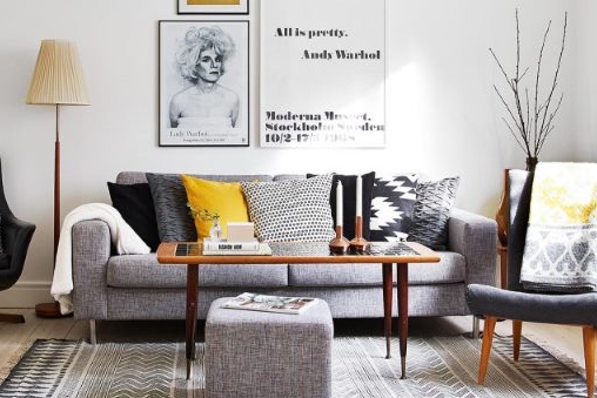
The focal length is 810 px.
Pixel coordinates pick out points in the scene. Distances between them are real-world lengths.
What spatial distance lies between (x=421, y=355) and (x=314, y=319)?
110cm

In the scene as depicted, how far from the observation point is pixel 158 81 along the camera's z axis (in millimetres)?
4682

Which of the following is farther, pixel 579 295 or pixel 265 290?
pixel 265 290

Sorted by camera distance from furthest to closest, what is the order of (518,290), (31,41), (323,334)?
(31,41)
(518,290)
(323,334)

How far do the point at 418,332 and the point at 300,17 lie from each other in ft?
6.29

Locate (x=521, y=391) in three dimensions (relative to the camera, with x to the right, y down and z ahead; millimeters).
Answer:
(873, 757, 3308)

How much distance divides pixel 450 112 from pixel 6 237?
2.63 metres

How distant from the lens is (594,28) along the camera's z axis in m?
4.69

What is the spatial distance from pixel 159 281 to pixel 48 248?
122cm

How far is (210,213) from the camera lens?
13.5 ft

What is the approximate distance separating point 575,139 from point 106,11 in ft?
9.43

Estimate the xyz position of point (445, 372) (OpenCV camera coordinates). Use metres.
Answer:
(0.62, 0.74, 3.55)

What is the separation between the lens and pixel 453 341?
4109mm

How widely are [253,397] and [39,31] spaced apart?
277 centimetres

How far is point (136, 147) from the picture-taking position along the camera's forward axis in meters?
4.71

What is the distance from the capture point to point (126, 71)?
467 centimetres

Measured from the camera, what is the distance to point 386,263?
3449 millimetres

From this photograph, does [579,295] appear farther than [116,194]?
No

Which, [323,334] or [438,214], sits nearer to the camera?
[323,334]

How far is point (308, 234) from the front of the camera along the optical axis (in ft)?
13.4

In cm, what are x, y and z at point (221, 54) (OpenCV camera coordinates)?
(-45, -85, 471)

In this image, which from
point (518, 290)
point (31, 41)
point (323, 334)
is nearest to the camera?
point (323, 334)

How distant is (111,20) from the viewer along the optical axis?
465 centimetres
